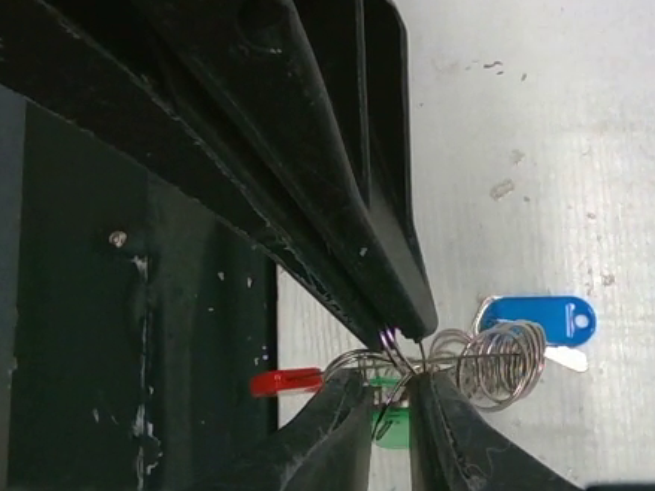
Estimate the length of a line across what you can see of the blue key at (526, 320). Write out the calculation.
Physical size ~ 5.0 cm
Edges: (481, 320), (596, 320)
Apparent size = 596 - 481 = 115 px
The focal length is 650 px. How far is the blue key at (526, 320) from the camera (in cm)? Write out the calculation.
Distance = focal length * physical size / apparent size = 650 * 5.0 / 115 = 28.3 cm
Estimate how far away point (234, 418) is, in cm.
30.1
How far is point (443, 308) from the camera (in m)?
0.294
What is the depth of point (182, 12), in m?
0.097
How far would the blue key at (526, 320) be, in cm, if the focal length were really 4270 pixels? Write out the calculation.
Distance = focal length * physical size / apparent size = 4270 * 5.0 / 115 = 185.7 cm
